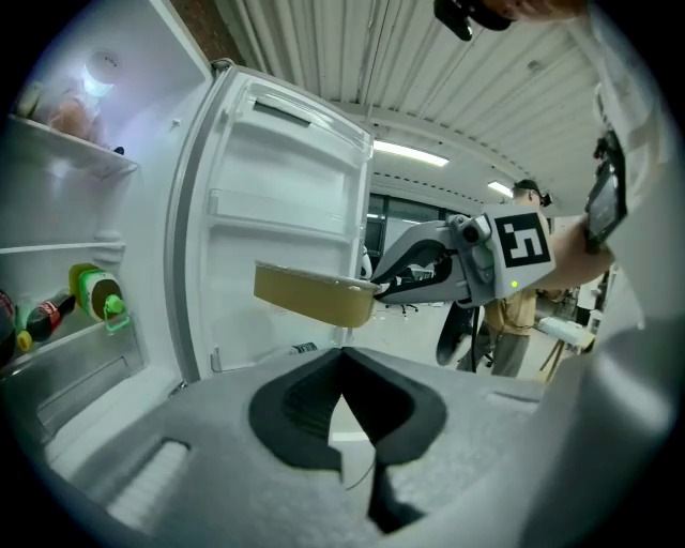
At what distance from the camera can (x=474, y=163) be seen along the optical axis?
6.643ft

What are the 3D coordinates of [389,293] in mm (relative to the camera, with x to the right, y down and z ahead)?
(49, 24, 168)

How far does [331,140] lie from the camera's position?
0.338m

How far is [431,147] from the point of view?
2.035m

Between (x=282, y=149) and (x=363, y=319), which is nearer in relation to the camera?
(x=363, y=319)

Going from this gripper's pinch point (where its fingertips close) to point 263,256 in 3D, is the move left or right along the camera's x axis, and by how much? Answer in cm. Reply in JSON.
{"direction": "left", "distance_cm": 18.6}

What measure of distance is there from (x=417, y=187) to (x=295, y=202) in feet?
13.300

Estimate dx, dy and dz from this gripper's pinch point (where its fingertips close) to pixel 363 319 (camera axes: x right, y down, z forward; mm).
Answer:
(13, -4, 53)

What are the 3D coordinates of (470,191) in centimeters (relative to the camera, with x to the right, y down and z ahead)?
(294.1, -187.6, 294.0)

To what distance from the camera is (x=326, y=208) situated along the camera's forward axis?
0.415m

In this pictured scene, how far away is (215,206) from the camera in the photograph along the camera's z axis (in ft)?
0.798

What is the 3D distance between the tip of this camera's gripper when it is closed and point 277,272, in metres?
0.119

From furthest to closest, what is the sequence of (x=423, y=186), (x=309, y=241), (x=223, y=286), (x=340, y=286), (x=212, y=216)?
(x=423, y=186) → (x=309, y=241) → (x=223, y=286) → (x=212, y=216) → (x=340, y=286)

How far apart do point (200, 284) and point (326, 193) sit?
0.364m

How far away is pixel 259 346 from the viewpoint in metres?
0.355

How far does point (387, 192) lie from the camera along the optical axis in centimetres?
358.1

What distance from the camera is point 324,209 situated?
0.410 m

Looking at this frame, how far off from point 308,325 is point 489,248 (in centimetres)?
43.7

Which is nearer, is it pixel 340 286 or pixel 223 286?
pixel 340 286

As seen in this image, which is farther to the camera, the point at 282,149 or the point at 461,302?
the point at 282,149

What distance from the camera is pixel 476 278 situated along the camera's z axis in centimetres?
14.7

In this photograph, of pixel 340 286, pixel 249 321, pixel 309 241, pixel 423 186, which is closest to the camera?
pixel 340 286

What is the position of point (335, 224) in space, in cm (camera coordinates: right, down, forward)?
(-2.2, -13.2, 43.6)

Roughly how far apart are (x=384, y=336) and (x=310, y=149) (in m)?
2.181

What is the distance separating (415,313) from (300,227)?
332.8 centimetres

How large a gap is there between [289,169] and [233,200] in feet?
0.489

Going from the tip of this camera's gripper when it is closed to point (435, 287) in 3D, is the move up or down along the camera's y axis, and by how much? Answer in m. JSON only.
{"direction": "up", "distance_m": 0.037}
